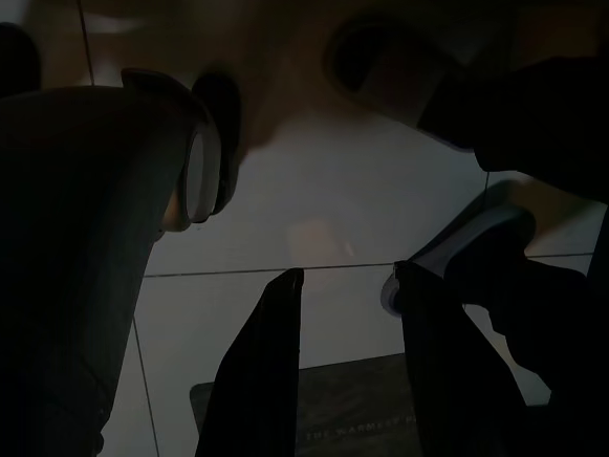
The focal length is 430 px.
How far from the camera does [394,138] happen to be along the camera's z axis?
61.4 centimetres

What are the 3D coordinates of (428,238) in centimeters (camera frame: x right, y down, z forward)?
(20.4, 1.6, 69.7)

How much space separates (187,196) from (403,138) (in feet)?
1.45

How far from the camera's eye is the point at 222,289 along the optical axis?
685mm

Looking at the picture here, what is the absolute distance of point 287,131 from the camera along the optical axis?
593 millimetres

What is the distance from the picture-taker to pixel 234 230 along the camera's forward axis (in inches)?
25.57

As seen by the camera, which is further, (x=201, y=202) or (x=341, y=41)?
(x=341, y=41)

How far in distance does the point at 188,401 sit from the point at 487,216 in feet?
1.95

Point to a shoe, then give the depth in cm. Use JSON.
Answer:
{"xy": [462, 247], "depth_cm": 66.6}

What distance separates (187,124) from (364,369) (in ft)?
2.19

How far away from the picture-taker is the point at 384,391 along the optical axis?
2.689 feet

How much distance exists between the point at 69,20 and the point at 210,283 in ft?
1.31

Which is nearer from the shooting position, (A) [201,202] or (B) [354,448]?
(A) [201,202]

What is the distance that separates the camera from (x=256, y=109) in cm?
57.6

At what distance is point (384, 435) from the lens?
0.85 meters

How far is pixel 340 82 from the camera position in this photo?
562 mm

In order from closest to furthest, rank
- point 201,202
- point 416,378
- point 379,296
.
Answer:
point 416,378 → point 201,202 → point 379,296

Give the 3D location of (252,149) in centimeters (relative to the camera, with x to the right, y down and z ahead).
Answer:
(-7.3, -11.2, 59.9)
